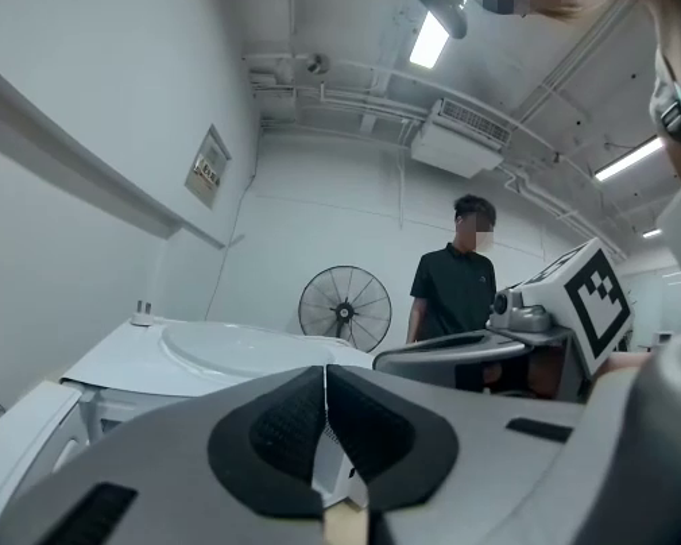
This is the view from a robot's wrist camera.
From the lens, the spot at pixel (294, 169) is about 2.10 m away.
The camera is separated from the spot at pixel (158, 250) by 1.07 m.
Measured point to point, the spot at pixel (433, 163) and the spot at pixel (291, 87) are 1.79 m apart.
The distance from the camera to the spot at pixel (433, 163) is 2.17 m.
